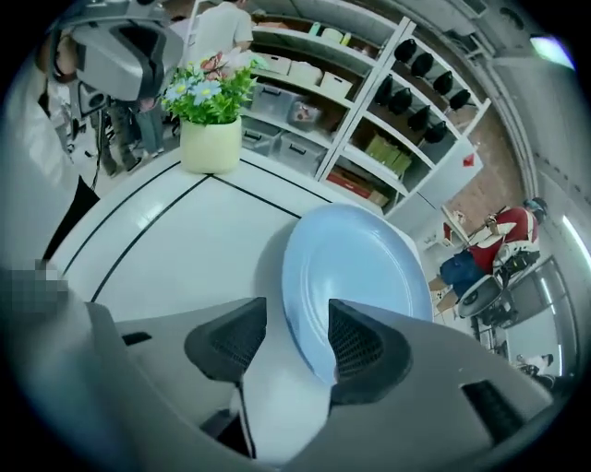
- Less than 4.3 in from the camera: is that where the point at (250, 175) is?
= nope
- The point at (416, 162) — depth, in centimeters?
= 128.7
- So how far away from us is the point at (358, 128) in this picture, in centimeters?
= 140.0
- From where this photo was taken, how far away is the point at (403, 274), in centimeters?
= 22.5
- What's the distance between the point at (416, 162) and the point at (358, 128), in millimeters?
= 812
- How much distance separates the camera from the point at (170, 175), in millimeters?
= 175
